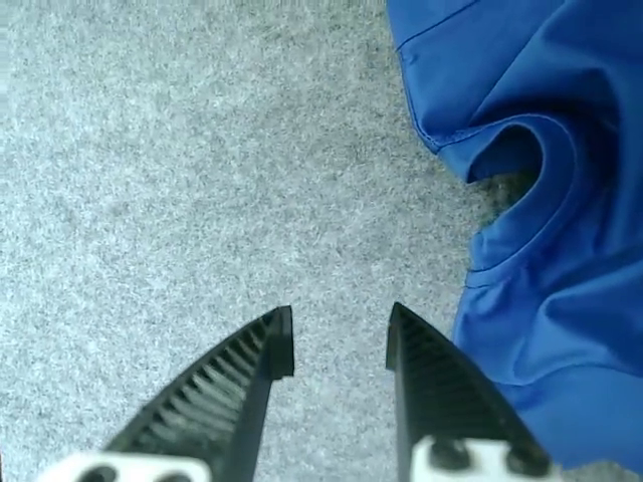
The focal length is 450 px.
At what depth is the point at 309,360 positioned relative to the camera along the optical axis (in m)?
0.264

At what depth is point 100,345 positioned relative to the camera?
1.046 ft

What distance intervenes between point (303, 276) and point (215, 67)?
13.3cm

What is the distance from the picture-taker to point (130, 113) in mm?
292

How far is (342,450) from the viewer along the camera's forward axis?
26.2 centimetres

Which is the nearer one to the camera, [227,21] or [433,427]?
[433,427]

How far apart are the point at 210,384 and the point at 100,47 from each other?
279mm

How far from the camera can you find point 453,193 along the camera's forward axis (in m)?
0.228

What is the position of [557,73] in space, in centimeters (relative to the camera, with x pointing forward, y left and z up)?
(18.3, -9.5, 6.7)

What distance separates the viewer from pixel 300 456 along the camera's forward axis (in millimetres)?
272

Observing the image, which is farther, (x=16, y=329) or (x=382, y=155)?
(x=16, y=329)

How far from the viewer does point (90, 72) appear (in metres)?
0.300

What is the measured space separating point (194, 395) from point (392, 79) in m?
0.191

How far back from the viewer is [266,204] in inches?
10.41

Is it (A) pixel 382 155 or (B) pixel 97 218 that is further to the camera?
(B) pixel 97 218

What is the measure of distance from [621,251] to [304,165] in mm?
156

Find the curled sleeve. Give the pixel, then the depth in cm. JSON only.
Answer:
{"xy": [457, 151], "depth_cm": 20.6}

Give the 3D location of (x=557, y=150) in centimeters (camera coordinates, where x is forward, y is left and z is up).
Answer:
(18.1, -9.4, 3.7)
